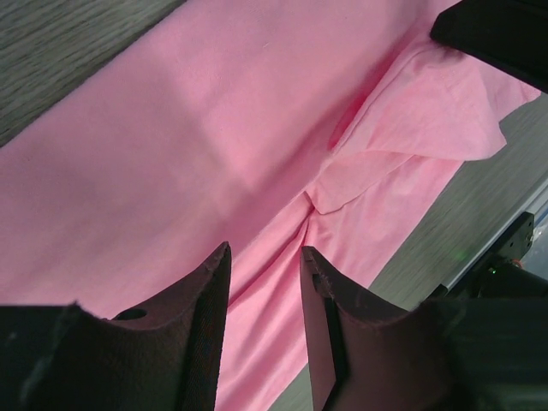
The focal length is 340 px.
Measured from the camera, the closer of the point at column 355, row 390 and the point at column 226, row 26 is the point at column 355, row 390.
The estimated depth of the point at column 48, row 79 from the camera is 12.3 cm.
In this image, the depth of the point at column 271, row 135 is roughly 17.6 cm.
